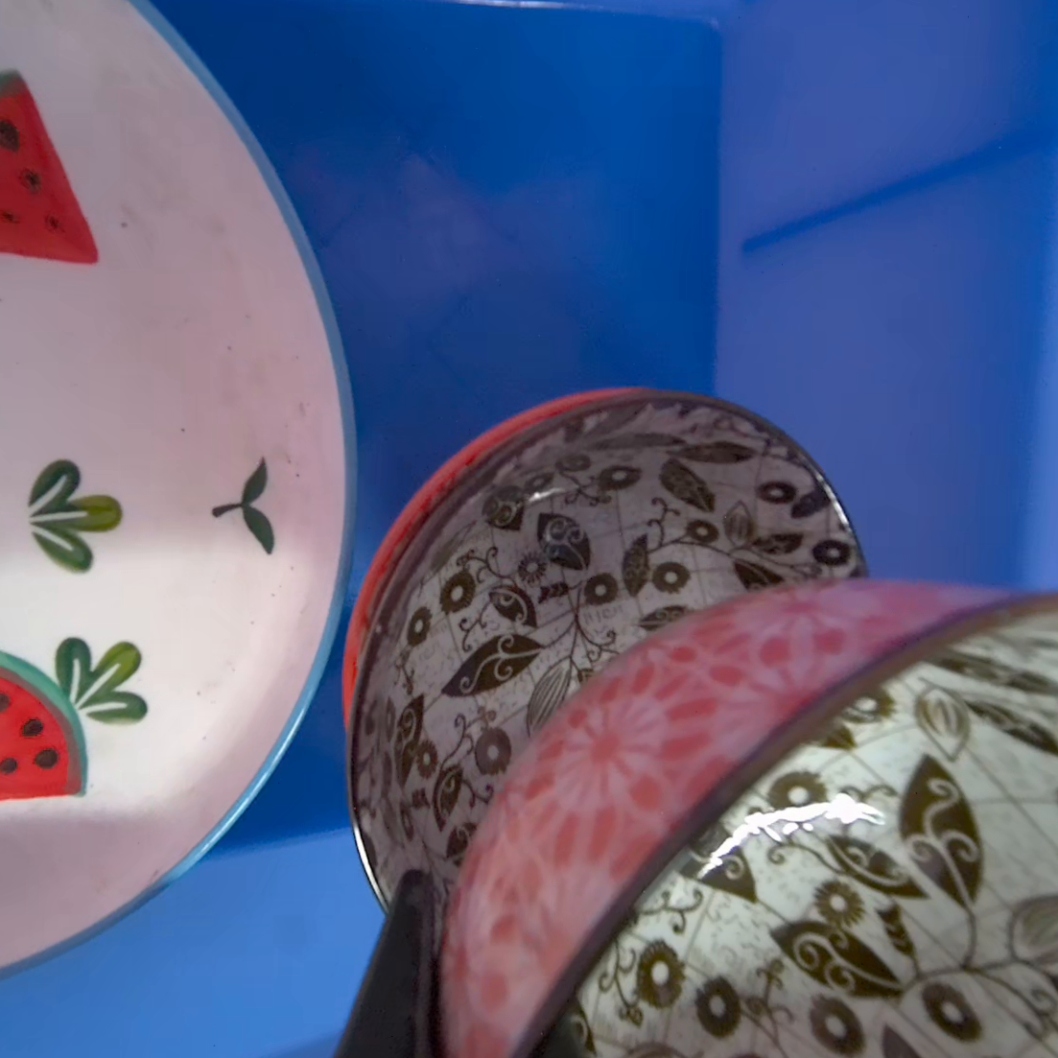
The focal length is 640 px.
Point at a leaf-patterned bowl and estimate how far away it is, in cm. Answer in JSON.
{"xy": [632, 505], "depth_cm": 16.0}
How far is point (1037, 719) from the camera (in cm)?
9.3
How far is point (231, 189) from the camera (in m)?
0.12
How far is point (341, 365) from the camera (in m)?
0.13
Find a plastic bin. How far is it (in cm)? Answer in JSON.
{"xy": [747, 166], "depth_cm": 17.9}
